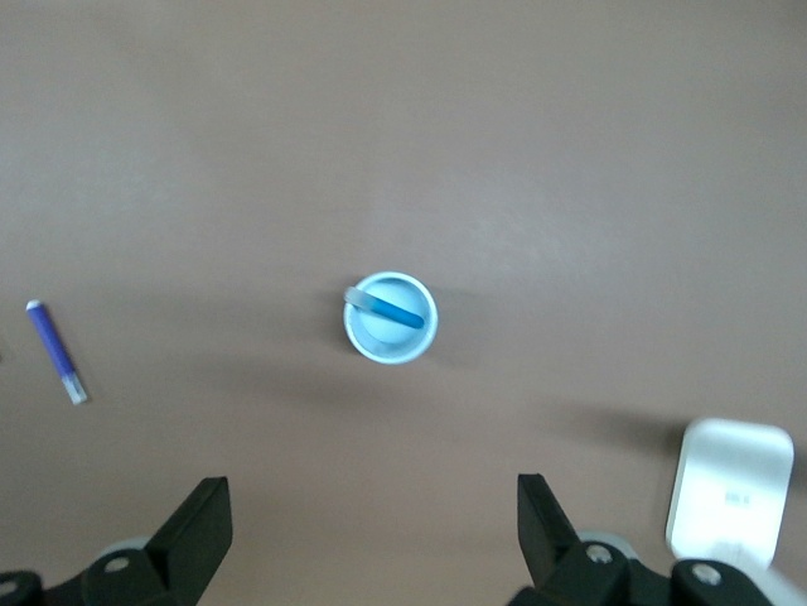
How far off is the marker at [390, 309] from whoever took this picture? 52.4cm
The marker at [390, 309]: does the gripper go up or down in its camera picture to point straight at it? up
